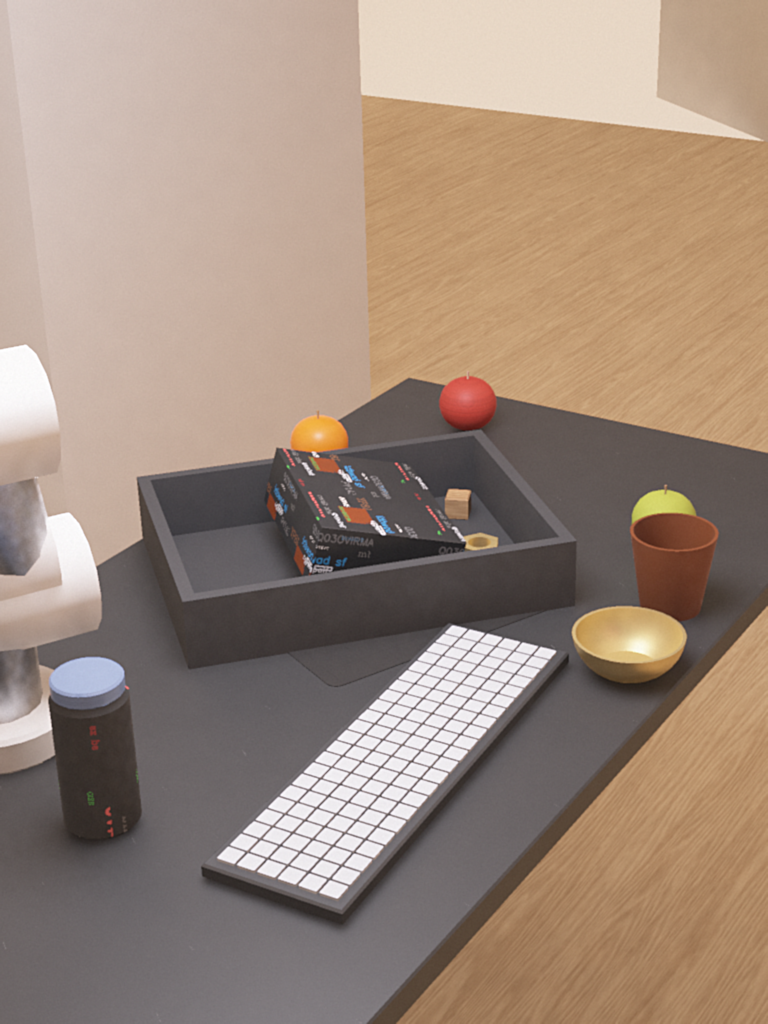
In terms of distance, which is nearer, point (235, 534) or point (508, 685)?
point (508, 685)

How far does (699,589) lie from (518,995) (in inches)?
28.56

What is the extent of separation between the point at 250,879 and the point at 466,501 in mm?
681

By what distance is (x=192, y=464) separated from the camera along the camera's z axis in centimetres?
287.8

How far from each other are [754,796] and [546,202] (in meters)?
3.22

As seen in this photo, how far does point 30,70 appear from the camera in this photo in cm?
236.7

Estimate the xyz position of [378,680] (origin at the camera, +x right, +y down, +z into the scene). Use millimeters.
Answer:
(-5, 161, 1638)

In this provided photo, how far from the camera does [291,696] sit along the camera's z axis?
5.303ft

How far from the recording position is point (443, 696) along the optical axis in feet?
5.17

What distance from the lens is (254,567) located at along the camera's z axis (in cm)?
184.7

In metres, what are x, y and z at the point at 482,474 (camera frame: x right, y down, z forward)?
(0.112, -0.043, 1.960)

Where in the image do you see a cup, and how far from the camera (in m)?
(673, 570), 1.688 m

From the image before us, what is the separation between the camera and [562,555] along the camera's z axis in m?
1.73

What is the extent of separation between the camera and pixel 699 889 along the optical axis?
2.36 meters

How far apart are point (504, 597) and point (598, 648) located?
11.9cm

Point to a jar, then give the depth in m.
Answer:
(94, 748), 1.378 m

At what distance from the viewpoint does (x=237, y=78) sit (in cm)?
275.5

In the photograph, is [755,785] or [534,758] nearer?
[534,758]

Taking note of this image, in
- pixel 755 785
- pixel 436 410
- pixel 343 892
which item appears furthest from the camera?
pixel 755 785
